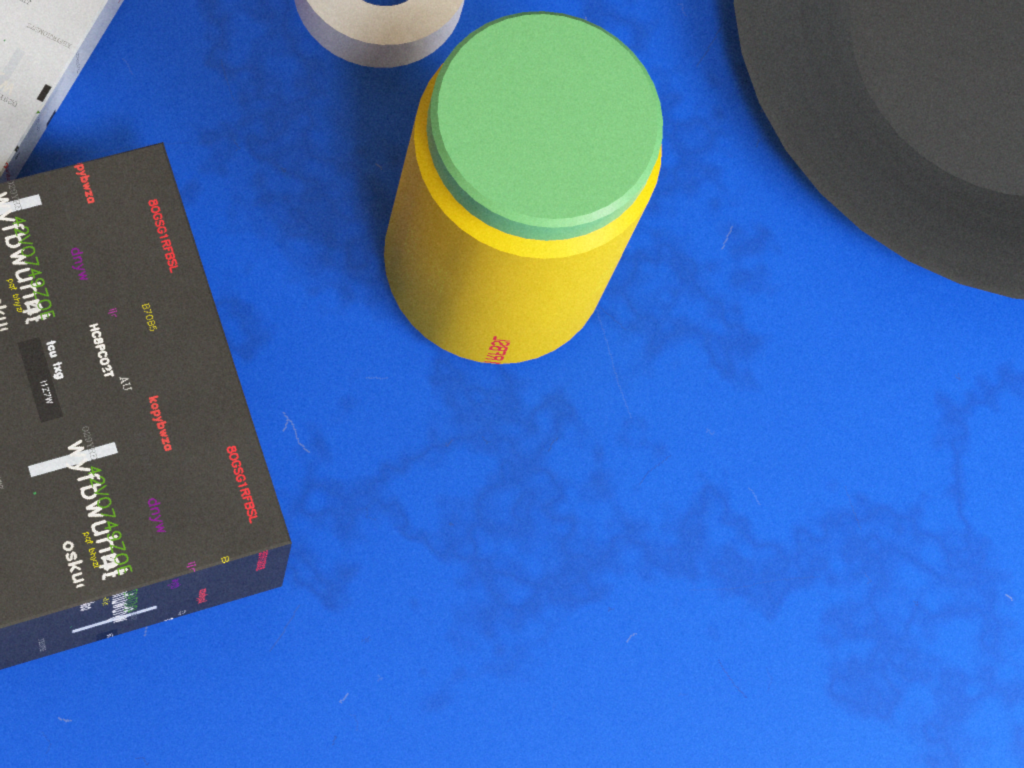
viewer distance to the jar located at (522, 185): 78.4 centimetres
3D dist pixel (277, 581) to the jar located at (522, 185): 16.6 centimetres
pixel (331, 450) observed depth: 88.4 centimetres
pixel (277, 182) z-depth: 91.2 centimetres
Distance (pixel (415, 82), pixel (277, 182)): 6.3 centimetres
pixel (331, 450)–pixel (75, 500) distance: 10.8 centimetres
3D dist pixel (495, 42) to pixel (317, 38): 14.7 centimetres
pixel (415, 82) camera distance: 93.1 centimetres
